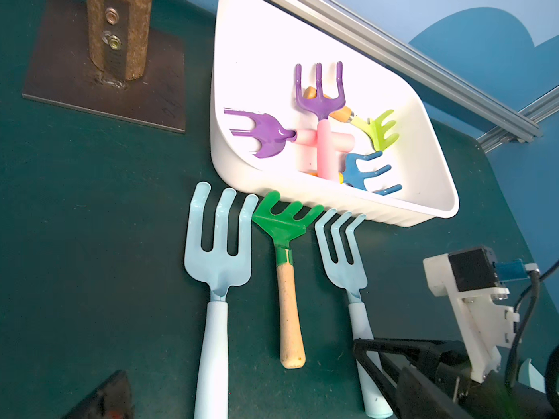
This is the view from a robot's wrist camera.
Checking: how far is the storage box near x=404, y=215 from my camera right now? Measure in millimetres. 351
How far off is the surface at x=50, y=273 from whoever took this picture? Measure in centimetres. 18.7
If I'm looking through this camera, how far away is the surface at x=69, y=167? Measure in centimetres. 22.0
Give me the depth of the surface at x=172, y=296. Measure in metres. 0.220
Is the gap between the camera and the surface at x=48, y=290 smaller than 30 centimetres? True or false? true
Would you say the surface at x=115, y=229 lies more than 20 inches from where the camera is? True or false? false
